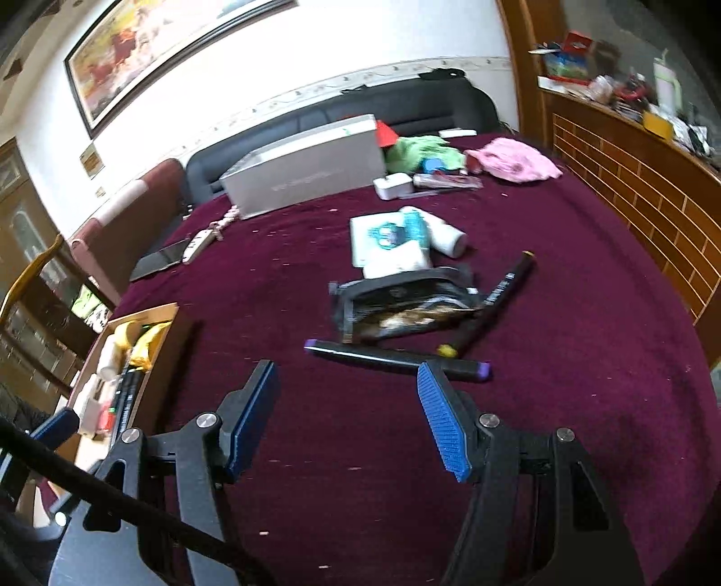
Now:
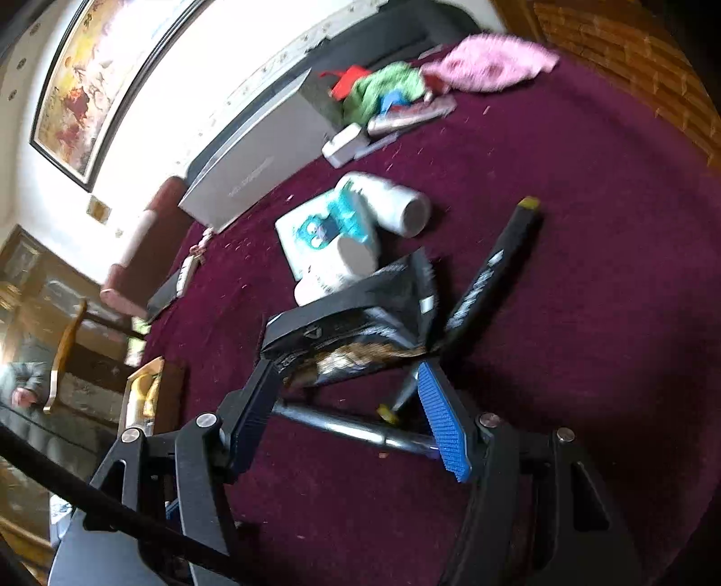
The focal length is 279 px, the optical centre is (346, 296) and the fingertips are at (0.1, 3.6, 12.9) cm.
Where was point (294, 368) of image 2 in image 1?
[364, 322]
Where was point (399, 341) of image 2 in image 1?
[460, 305]
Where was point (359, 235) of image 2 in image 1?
[422, 246]
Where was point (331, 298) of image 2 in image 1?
[414, 272]
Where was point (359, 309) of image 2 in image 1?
[436, 280]
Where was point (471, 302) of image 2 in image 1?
[492, 299]
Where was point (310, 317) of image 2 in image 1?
[397, 280]
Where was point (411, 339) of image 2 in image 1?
[467, 305]
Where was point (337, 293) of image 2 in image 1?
[416, 271]
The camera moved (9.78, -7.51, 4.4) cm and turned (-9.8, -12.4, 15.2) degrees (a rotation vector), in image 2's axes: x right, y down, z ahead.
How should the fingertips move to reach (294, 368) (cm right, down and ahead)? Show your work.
In image 1: (364, 322)
Lens distortion: small
Without the rotation = (364, 322) rotated by (9.8, 12.4, -15.2) degrees = (426, 261)
Parallax in x = 426 - 294 = 132 px
Pixels from centre = 426 - 346 = 80 px
Depth = (focal length · move right - pixels from centre · move ahead) / parallax = (279 · 9.78 - 80 · 4.4) / 132 = (2728.62 - 352) / 132 = 2376.62 / 132 = 18.0 cm
Right of the camera ≈ -3.5 cm
Down from the camera ≈ 4.9 cm
From the fingertips = (right, down, depth) - fingertips = (-3.5, 4.9, 18.0) - (0.1, 3.6, 12.9) = (-3.6, 1.3, 5.1) cm
Between the fingers? no
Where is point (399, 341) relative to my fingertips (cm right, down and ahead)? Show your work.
In image 1: (460, 305)
Lens distortion: too large to triangulate
Estimated depth ≈ 13.2 cm
Right of the camera = (x - centre x) · depth / focal length = (399 - 346) · 13.2 / 279 = 2.5 cm
Down from the camera = (y - centre y) · depth / focal length = (341 - 296) · 13.2 / 279 = 2.1 cm
From the fingertips = (right, down, depth) - fingertips = (2.5, 2.1, 13.2) - (0.1, 3.6, 12.9) = (2.4, -1.5, 0.3) cm
Between the fingers? maybe
